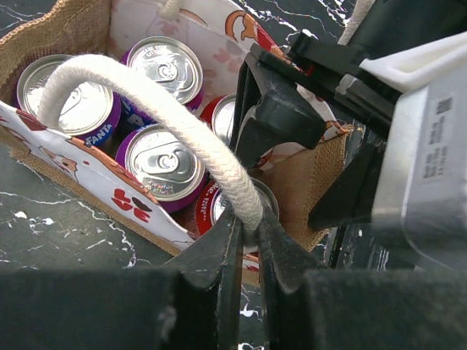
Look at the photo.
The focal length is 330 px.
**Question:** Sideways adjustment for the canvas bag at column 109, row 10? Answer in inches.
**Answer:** 4.1 left

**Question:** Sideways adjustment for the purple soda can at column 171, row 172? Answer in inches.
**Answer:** 2.1 left

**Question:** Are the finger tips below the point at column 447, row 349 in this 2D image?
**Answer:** no

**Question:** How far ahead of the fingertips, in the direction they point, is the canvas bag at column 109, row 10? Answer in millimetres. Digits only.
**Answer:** 160

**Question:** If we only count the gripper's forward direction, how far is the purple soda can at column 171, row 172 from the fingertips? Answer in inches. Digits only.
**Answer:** 2.4

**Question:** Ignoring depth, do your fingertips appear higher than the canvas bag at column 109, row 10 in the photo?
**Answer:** no

